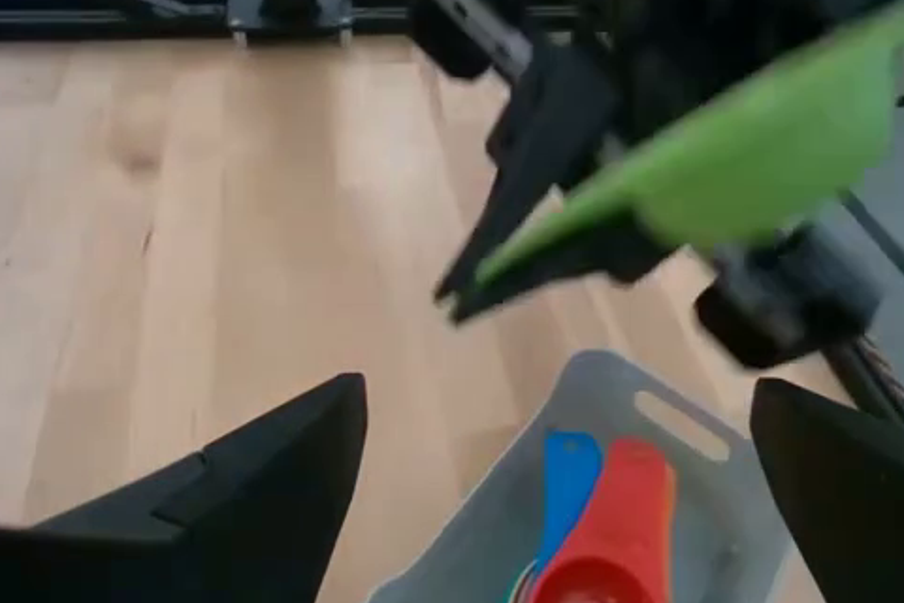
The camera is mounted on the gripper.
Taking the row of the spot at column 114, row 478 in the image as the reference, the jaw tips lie above it.
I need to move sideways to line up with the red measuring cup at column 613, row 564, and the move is 42 millimeters to the right.
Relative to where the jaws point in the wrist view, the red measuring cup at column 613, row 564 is 157 millimeters down.
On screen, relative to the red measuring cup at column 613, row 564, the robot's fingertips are higher.
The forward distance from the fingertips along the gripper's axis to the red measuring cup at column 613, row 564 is 123 millimeters.
